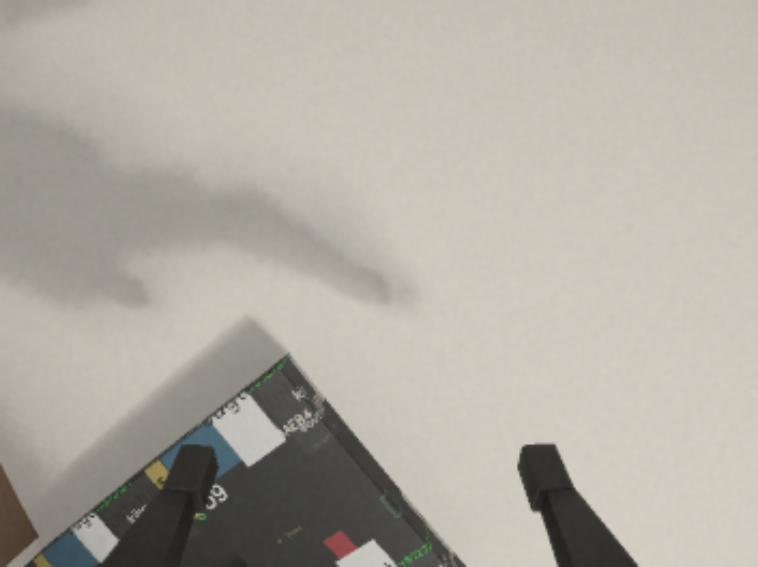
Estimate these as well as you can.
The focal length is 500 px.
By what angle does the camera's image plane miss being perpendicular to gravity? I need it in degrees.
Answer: 3
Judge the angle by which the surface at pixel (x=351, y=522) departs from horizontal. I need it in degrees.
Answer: 0
